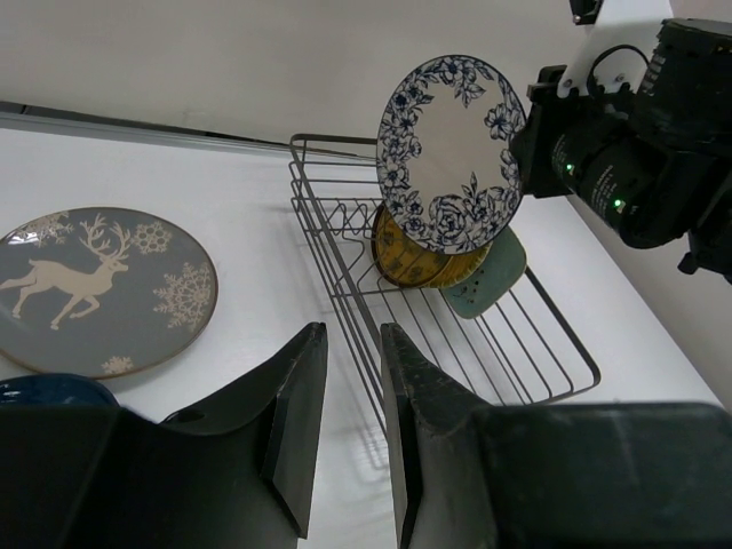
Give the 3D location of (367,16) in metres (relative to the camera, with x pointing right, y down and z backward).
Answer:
(-0.002, -0.366, -0.614)

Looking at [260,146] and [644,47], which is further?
[260,146]

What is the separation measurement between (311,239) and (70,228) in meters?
0.277

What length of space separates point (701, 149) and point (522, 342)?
0.425 m

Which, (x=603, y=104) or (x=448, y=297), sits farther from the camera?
(x=448, y=297)

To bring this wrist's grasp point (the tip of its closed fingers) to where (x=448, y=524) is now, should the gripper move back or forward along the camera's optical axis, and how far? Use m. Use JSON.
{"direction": "back", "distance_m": 0.097}

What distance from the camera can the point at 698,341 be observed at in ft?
2.560

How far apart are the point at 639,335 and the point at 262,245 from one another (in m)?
0.632

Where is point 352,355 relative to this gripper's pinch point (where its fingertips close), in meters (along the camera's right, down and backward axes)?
(-0.013, 0.069, -0.366)

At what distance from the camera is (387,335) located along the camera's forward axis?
0.419ft

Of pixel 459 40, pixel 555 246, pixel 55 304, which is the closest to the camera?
pixel 55 304

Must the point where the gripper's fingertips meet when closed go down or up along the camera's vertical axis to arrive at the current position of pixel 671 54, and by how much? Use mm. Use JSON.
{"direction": "up", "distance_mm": 132}

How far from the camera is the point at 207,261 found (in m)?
0.504

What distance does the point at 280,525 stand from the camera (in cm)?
8.2

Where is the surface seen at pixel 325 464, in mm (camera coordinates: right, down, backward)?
(-42, 176, -428)

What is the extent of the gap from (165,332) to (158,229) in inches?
5.30

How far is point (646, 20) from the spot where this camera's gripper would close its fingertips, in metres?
0.287

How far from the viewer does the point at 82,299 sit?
0.434m

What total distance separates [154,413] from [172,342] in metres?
0.068

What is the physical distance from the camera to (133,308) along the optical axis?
447 mm

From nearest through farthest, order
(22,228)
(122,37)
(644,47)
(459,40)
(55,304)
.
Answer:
(644,47) < (55,304) < (22,228) < (122,37) < (459,40)

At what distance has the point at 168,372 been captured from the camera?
0.429m

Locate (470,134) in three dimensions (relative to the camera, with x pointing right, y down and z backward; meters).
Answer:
(0.097, -0.141, -0.428)

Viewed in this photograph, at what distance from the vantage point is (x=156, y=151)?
609mm

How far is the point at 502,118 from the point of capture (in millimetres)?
415

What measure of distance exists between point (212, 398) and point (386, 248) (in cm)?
51.6

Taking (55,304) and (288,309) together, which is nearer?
(55,304)
